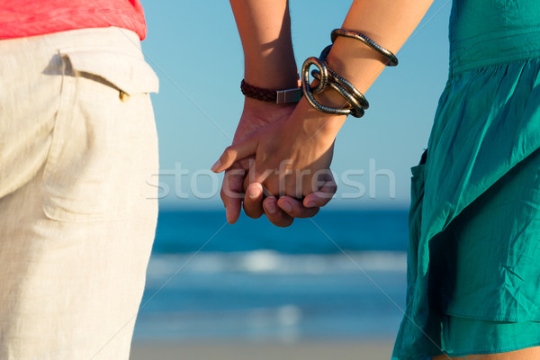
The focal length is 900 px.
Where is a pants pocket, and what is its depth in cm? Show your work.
Location: (102, 138)
Opposite edges: (93, 219), (112, 51)
Span in pixels = √((112 − 93)² + (219 − 51)²) = 169 px
True span ≈ 17.5 cm
Depth = focal length × true span / span in pixels = 900 × 17.5 / 169 = 93.2 cm
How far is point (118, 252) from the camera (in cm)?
96.3
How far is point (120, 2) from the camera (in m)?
0.970
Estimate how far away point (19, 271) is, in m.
0.930
